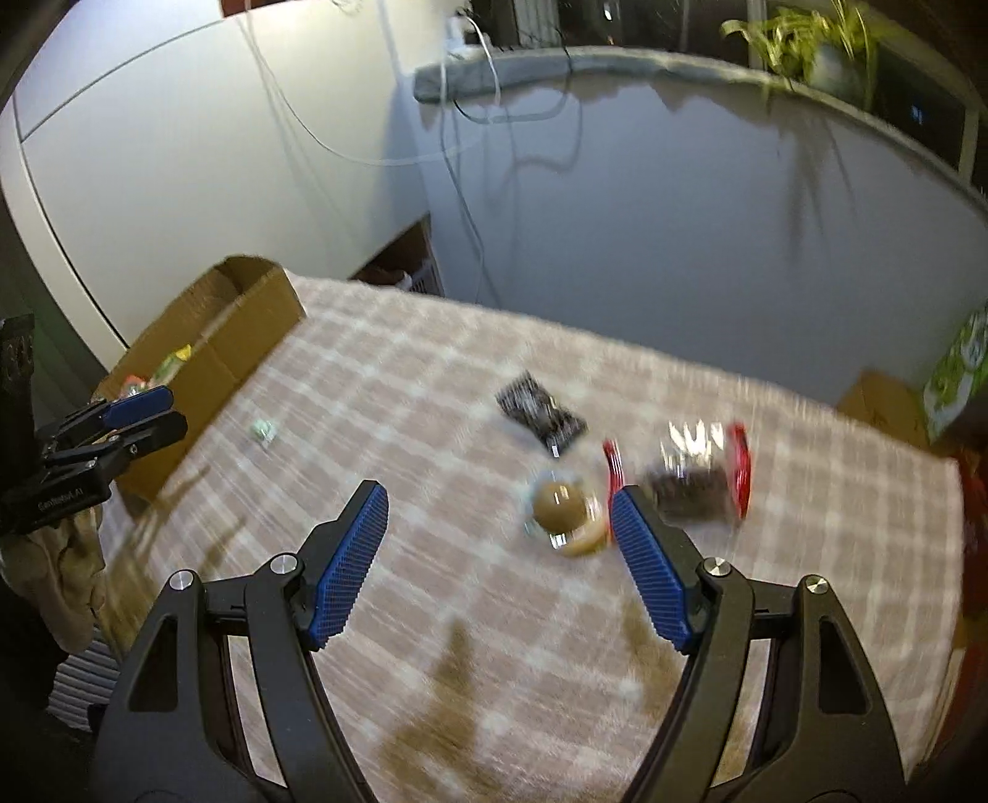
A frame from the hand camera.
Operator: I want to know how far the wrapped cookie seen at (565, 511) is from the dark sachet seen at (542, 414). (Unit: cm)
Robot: My estimate is 6.3 centimeters.
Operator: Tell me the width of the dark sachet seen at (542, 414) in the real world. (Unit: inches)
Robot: Approximately 1.0 inches.
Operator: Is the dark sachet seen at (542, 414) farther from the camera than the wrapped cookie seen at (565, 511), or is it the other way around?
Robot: The dark sachet is farther.
